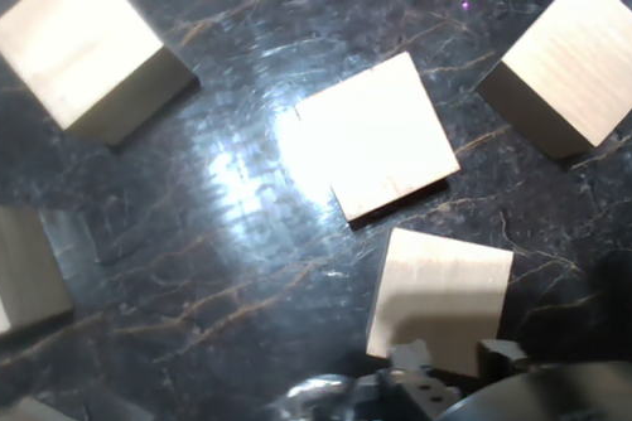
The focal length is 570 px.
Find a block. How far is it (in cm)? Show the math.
Position in the image: (574, 76)
Edges: (529, 29), (624, 115)
Apparent size = sqrt((624 - 529)**2 + (115 - 29)**2) = 128 px
True size ~ 6.0 cm
Distance = focal length * true size / apparent size = 570 * 6.0 / 128 = 26.7 cm
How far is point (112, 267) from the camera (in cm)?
32.0
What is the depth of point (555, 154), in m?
0.31
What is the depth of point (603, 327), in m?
0.32
